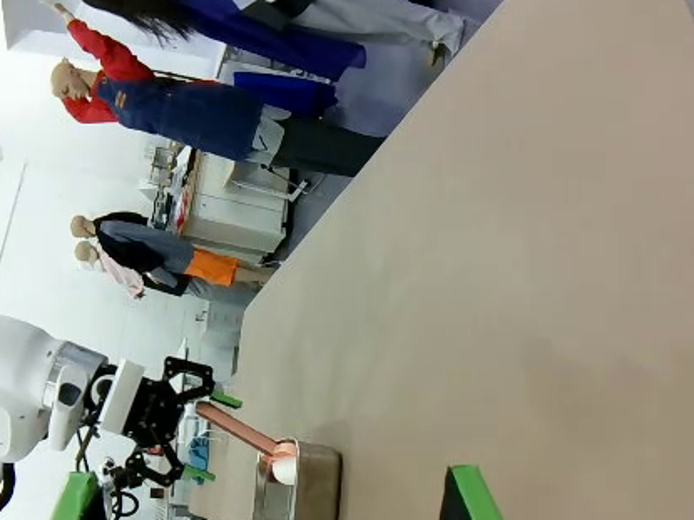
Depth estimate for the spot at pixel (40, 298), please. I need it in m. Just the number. 4.5
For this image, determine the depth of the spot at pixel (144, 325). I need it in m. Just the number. 4.8
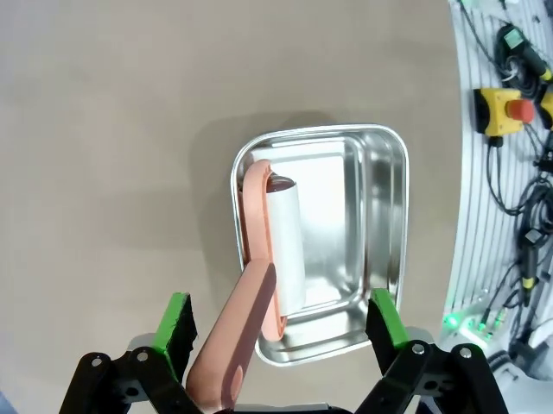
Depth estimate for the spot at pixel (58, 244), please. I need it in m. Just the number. 0.2
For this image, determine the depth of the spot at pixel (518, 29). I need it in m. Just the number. 0.4
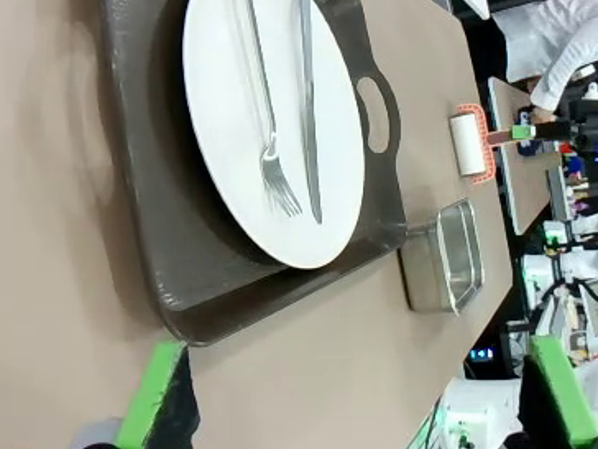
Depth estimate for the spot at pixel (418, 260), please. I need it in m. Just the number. 0.7
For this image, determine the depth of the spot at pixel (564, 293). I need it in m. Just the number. 2.5
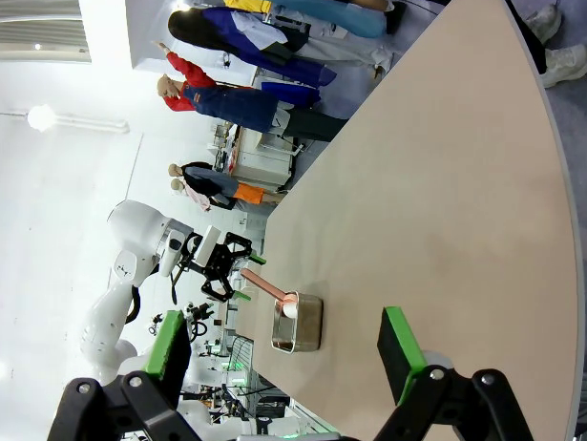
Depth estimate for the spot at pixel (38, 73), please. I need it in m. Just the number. 3.4
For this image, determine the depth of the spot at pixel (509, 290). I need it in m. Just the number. 0.3
